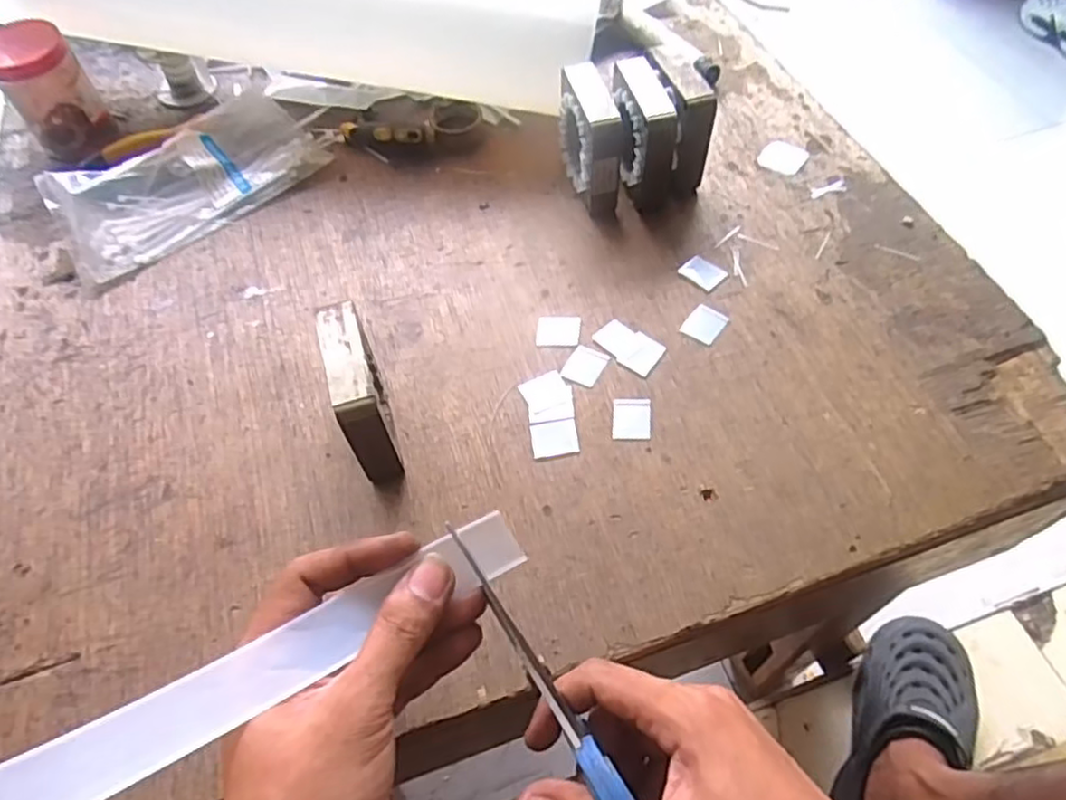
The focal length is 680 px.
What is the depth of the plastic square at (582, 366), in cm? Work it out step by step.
Endpoints: (595, 349), (573, 383)
True size ≈ 2.5 cm
Size in pixels = √((595 − 573)² + (383 − 349)²) = 40 px
Distance from the camera = focal length × true size / size in pixels = 680 × 2.5 / 40 = 42.5 cm
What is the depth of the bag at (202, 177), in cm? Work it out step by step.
Endpoints: (76, 269), (332, 152)
True size ≈ 20.5 cm
Size in pixels = √((332 − 76)² + (269 − 152)²) = 281 px
Distance from the camera = focal length × true size / size in pixels = 680 × 20.5 / 281 = 49.6 cm
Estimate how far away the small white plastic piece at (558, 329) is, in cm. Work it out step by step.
Endpoints: (535, 331), (580, 331)
True size ≈ 2.8 cm
Size in pixels = 580 − 535 = 45 px
Distance from the camera = focal length × true size / size in pixels = 680 × 2.8 / 45 = 42.3 cm
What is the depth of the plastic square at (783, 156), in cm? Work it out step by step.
Endpoints: (761, 150), (804, 165)
True size ≈ 3.4 cm
Size in pixels = √((804 − 761)² + (165 − 150)²) = 46 px
Distance from the camera = focal length × true size / size in pixels = 680 × 3.4 / 46 = 50.3 cm
